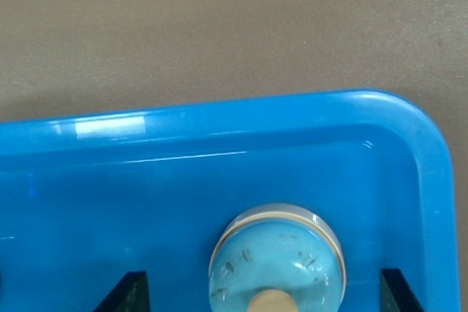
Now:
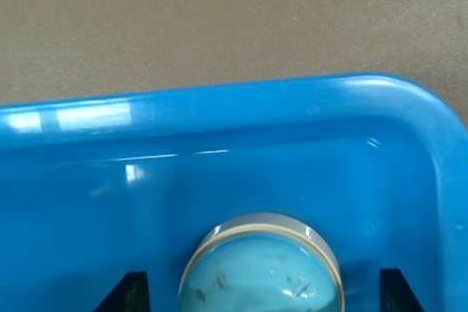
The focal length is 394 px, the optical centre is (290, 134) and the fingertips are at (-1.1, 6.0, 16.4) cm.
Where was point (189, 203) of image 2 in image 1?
[216, 195]
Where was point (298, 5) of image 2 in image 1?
[306, 32]
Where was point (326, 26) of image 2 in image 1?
[330, 49]
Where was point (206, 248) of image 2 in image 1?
[231, 231]
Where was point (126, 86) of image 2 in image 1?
[165, 99]
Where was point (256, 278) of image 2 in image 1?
[273, 253]
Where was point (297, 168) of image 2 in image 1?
[306, 166]
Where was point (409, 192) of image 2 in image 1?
[398, 187]
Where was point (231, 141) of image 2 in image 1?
[250, 144]
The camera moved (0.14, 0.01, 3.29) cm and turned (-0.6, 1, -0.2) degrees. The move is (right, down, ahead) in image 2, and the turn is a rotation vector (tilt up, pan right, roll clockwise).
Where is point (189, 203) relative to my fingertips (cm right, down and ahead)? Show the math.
Match in image 1: (216, 195)
Lens distortion: small
With the camera's turn undone = (216, 195) rotated by (0.6, -1, 0.2) degrees = (209, 191)
Parallax in x = 209 - 189 = 20 px
Pixels from centre = 209 - 290 = -81 px
Depth = (focal length × move right - pixels from centre × move ahead) / parallax = (394 × 0.14 - (-81) × 3.29) / 20 = (55.16 - (-266.49)) / 20 = 321.65 / 20 = 16.1 cm
Right of the camera = (x - centre x) × depth / focal length = (189 - 290) × 16.1 / 394 = -4.1 cm
Down from the camera = (y - centre y) × depth / focal length = (203 - 134) × 16.1 / 394 = 2.8 cm
From the fingertips = (right, down, depth) - fingertips = (-4.1, 2.8, 16.1) - (-1.1, 6.0, 16.4) = (-3.0, -3.2, -0.3) cm
If I closed now, would that point be between the fingertips? no
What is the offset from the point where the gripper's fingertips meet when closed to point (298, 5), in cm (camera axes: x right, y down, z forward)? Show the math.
Match in image 1: (306, 32)
Lens distortion: small
With the camera's turn undone = (306, 32) rotated by (0.6, -1, 0.2) degrees = (300, 28)
Parallax in y = 28 - 5 = 23 px
Pixels from centre = 28 - 134 = -106 px
Depth = (focal length × move down - pixels from centre × move ahead) / parallax = (394 × 0.01 - (-106) × 3.29) / 23 = (3.94 - (-348.74)) / 23 = 352.68 / 23 = 15.3 cm
Right of the camera = (x - centre x) × depth / focal length = (298 - 290) × 15.3 / 394 = 0.3 cm
Down from the camera = (y - centre y) × depth / focal length = (5 - 134) × 15.3 / 394 = -5.0 cm
From the fingertips = (right, down, depth) - fingertips = (0.3, -5.0, 15.3) - (-1.1, 6.0, 16.4) = (1.4, -11.0, -1.1) cm
If I closed now, would that point be between the fingertips? no
